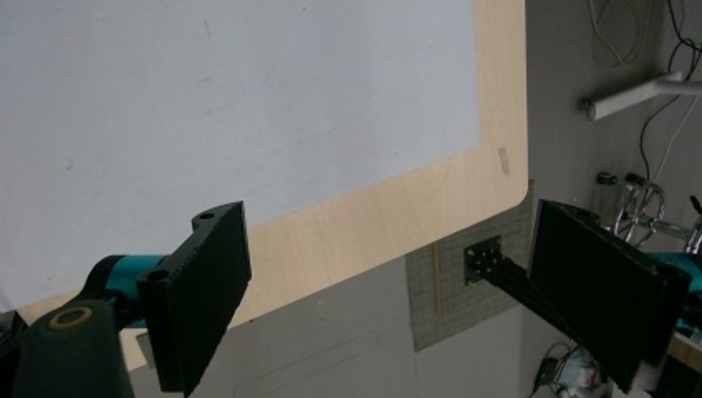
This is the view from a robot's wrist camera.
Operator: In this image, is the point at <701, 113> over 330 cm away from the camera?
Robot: no
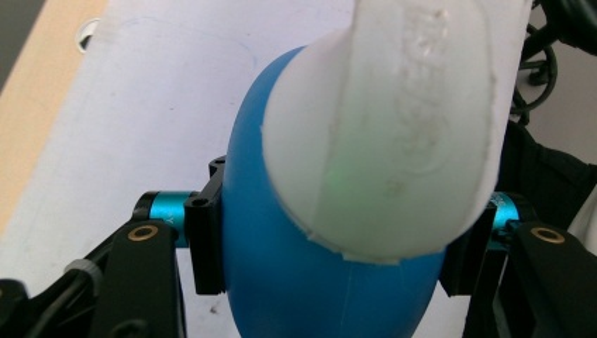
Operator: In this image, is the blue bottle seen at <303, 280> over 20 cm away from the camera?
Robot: no
